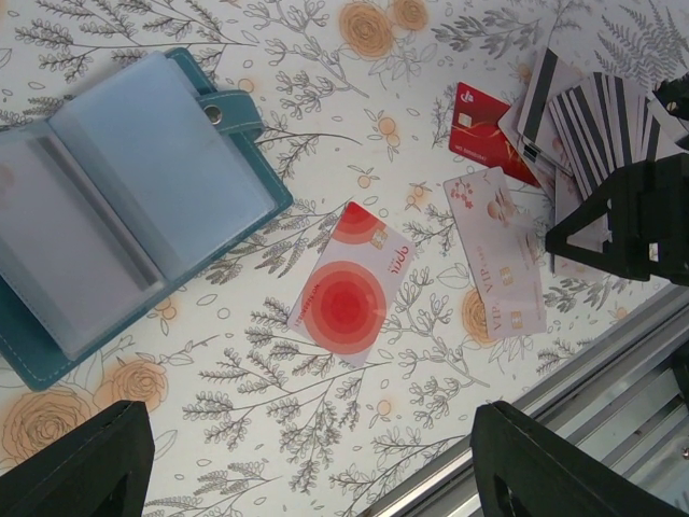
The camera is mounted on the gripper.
Looking from the camera, where would a wedge on the red-circle card at pixel (352, 284) stop it from drifting sideways into the red-circled card at pixel (479, 142), left or right?
Answer:
Right.
Which way should the pale blossom-print VIP card at pixel (495, 226) slide to get closer to the centre of the photo, right or left?
Answer:
Left.
Should a hand pushing the pale blossom-print VIP card at pixel (495, 226) toward the gripper rest on its left side, camera's view?
Answer:
No.
To come at the red-circled card at pixel (479, 142) from its side facing away from the gripper, should you approach it from its right or left, in the camera's view?
Answer:
Right.
